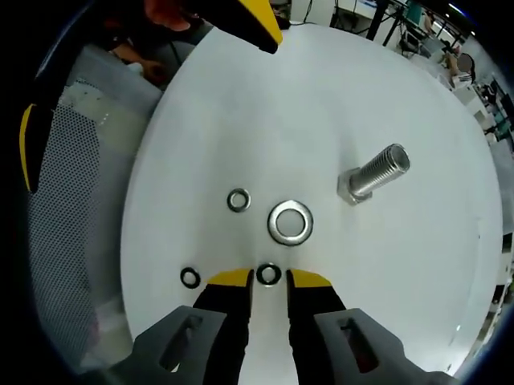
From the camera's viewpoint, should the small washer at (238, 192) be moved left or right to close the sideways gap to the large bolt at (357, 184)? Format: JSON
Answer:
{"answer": "right"}
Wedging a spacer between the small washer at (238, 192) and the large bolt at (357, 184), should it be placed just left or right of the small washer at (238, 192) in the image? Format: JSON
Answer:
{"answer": "right"}
